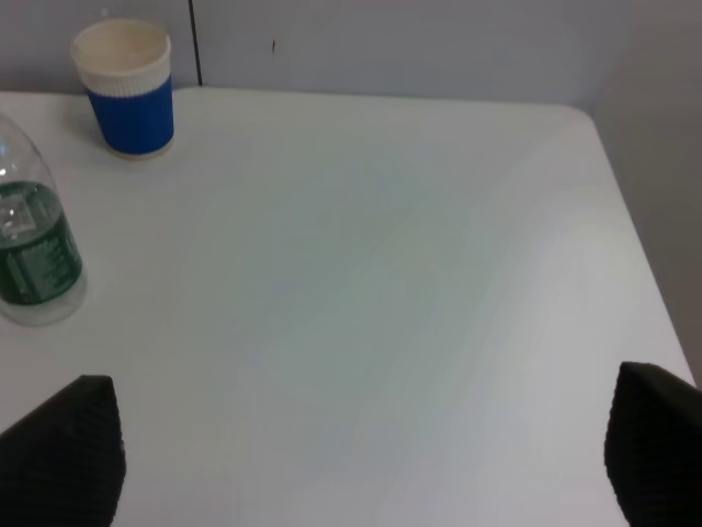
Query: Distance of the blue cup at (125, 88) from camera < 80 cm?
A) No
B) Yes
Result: B)
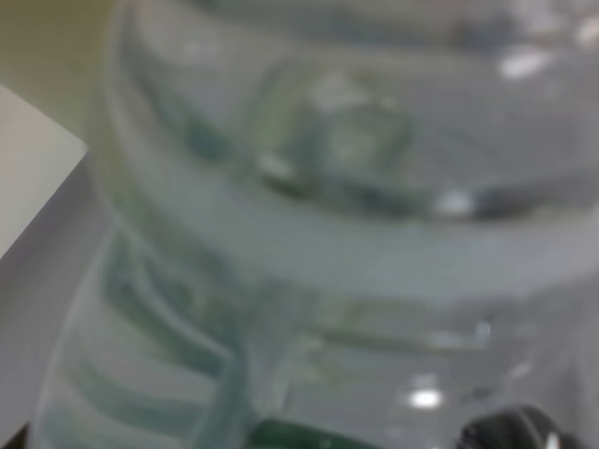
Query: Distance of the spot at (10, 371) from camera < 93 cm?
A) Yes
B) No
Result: A)
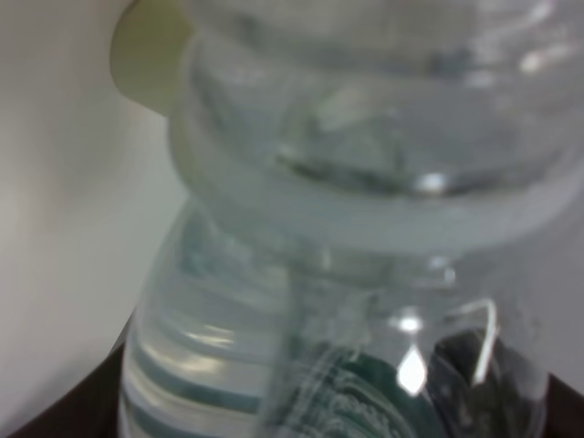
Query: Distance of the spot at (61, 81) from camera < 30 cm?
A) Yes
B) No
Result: A)
